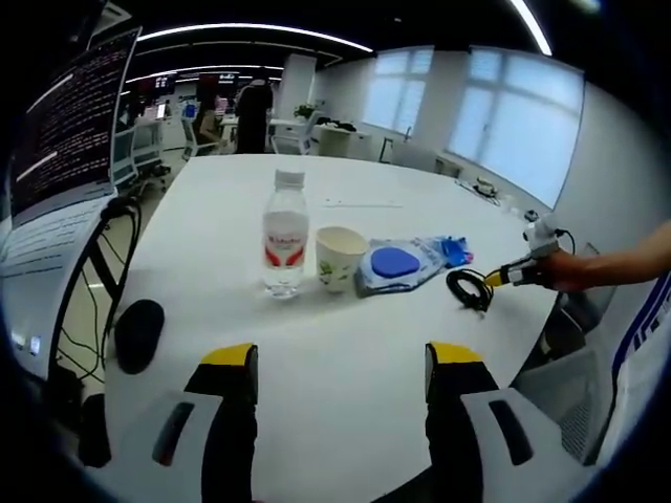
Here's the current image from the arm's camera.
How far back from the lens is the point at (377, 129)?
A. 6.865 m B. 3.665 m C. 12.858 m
B
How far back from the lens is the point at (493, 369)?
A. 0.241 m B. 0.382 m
A
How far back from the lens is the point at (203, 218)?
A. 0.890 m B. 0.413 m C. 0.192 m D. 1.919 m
B
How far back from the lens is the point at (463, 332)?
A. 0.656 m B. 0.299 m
B
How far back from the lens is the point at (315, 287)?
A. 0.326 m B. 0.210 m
A
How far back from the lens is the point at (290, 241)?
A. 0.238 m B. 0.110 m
A
